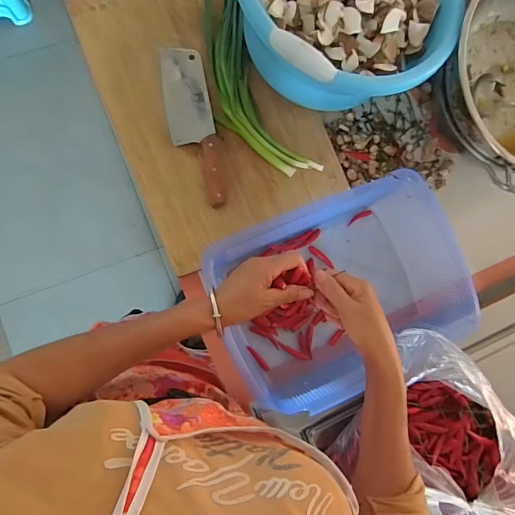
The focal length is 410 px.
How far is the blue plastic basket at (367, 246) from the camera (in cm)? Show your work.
Edge pixels: (224, 342), (460, 247)
Actual span ≈ 41.1 cm
Span in the image = √((460 − 224)² + (342 − 247)²) = 254 px
Depth = focal length × actual span ÷ span in the image = 410 × 41.1 ÷ 254 = 66.3 cm
